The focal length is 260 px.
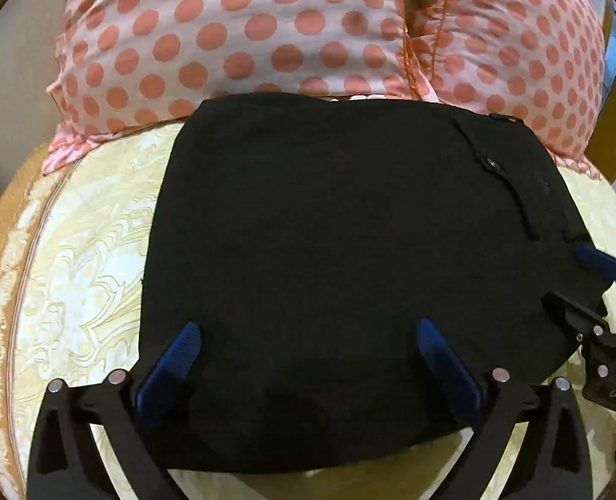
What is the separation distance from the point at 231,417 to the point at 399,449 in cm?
6.7

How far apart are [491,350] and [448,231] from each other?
0.064 metres

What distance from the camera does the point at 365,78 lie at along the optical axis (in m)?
0.212

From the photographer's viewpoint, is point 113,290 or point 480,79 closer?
point 113,290

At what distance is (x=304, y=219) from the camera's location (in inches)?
4.79

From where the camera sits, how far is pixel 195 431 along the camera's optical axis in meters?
0.078

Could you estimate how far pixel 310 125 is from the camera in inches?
6.19

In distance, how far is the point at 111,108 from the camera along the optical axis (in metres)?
0.185

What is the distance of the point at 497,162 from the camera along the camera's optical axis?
0.497 ft

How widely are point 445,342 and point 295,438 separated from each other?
6.6 centimetres

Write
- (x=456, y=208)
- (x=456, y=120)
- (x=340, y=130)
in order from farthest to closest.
(x=456, y=120), (x=340, y=130), (x=456, y=208)

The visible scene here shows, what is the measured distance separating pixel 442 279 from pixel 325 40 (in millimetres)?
219

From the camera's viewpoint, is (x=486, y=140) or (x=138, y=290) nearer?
(x=138, y=290)

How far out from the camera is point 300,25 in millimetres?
166

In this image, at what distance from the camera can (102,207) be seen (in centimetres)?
15.7

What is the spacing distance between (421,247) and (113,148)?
293mm

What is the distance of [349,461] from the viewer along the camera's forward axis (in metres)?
0.075

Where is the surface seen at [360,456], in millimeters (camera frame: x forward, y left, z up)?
(76, -20, -79)

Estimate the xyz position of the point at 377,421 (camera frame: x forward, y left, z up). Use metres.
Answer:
(0.083, -0.027, -0.066)

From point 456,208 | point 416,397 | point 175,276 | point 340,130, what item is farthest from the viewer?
point 340,130

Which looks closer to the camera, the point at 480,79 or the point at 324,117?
the point at 324,117

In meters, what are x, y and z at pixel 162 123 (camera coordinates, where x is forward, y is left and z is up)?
(0.221, 0.153, 0.132)

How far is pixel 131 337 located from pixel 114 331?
14mm
